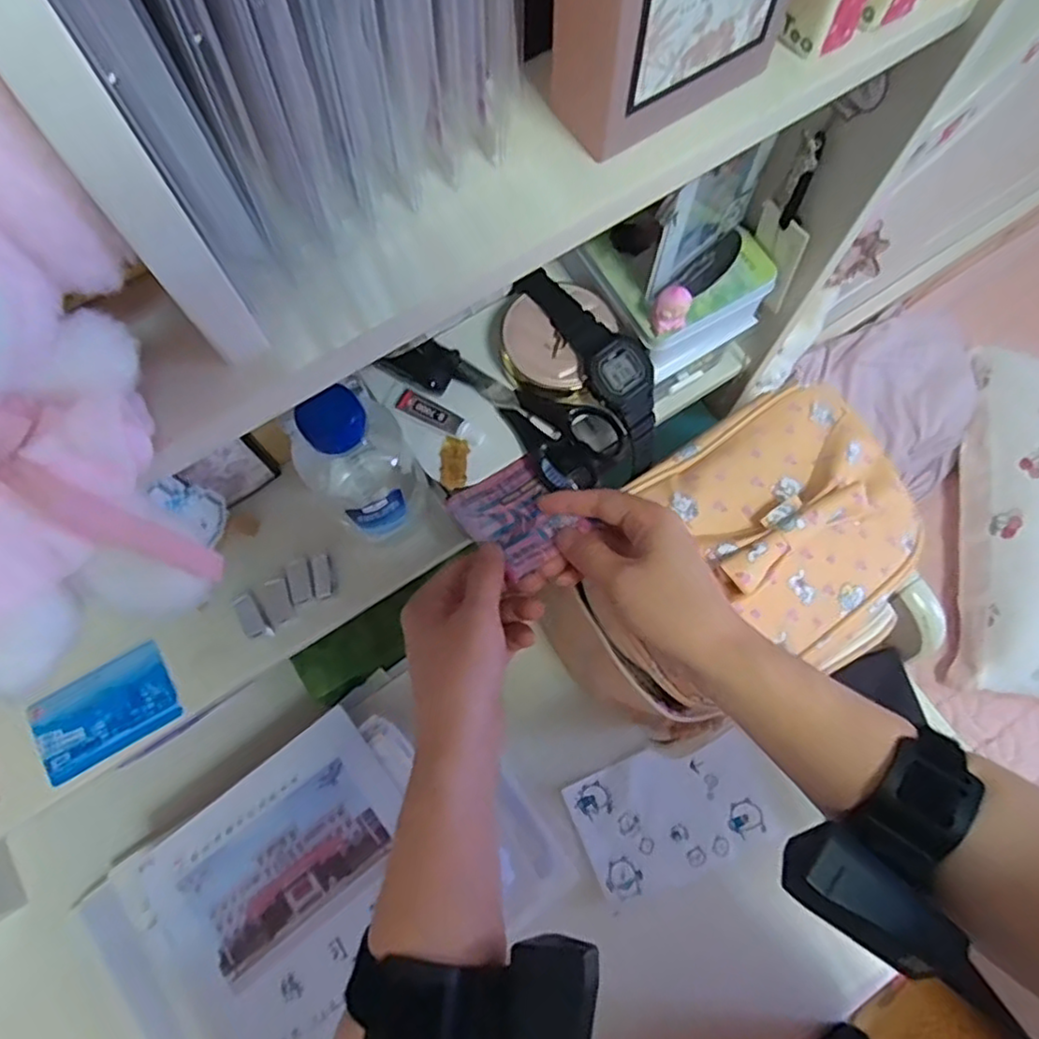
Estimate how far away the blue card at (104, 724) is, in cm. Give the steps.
Opposite edges: (37, 751), (170, 677)
Physical size ≈ 9.6 cm
Size in the image = √((170 - 37)² + (751 - 677)²) = 152 px
Focal length ≈ 670 px
Depth = focal length × physical size / size in the image = 670 × 9.6 / 152 = 42.3 cm
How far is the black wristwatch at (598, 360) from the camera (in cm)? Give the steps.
Opposite edges: (526, 275), (651, 464)
Physical size ≈ 13.9 cm
Size in the image = √((651 - 526)² + (464 - 275)²) = 227 px
Depth = focal length × physical size / size in the image = 670 × 13.9 / 227 = 41.0 cm
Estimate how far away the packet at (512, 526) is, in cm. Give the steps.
Opposite edges: (476, 483), (541, 569)
Physical size ≈ 6.3 cm
Size in the image = √((541 - 476)² + (569 - 483)²) = 108 px
Depth = focal length × physical size / size in the image = 670 × 6.3 / 108 = 39.1 cm
